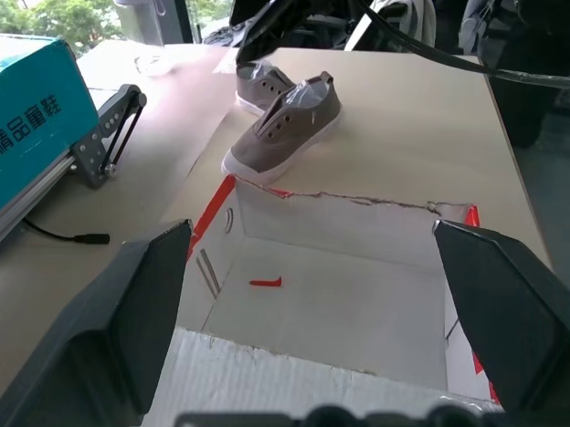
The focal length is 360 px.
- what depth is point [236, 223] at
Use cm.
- about 33.4 cm
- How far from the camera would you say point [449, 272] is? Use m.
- about 0.095 m
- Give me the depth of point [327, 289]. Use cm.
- about 32.0 cm
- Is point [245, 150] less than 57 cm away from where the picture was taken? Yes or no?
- yes
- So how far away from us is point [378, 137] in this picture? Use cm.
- about 47.4 cm
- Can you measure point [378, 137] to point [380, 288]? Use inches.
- about 9.2 in
